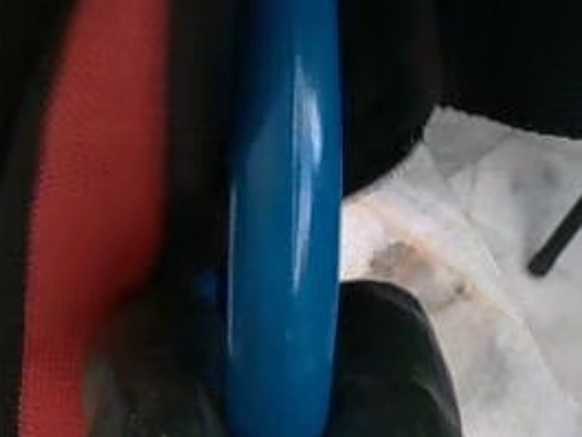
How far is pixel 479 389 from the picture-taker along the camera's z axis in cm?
92.1

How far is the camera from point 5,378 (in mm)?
108

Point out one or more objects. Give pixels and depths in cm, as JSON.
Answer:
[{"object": "blue bar", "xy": [280, 433], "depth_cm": 7.0}]

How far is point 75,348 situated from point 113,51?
3.5cm

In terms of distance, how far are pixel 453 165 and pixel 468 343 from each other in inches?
8.47

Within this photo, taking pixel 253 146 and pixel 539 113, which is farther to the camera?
pixel 539 113

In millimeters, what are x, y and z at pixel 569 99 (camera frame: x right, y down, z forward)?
(32, -13, 108)

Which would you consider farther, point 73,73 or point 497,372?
point 497,372

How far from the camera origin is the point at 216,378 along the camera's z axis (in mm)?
74

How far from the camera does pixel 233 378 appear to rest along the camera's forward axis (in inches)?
2.84

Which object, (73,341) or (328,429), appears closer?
(328,429)

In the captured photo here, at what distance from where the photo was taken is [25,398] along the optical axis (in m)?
0.107

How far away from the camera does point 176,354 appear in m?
0.076

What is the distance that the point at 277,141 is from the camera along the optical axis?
0.076 meters

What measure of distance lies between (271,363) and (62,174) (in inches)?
1.40

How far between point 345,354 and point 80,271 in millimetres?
34

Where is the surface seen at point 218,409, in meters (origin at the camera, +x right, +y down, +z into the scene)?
(-0.006, 0.016, 0.071)

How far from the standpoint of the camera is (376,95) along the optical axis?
105 mm
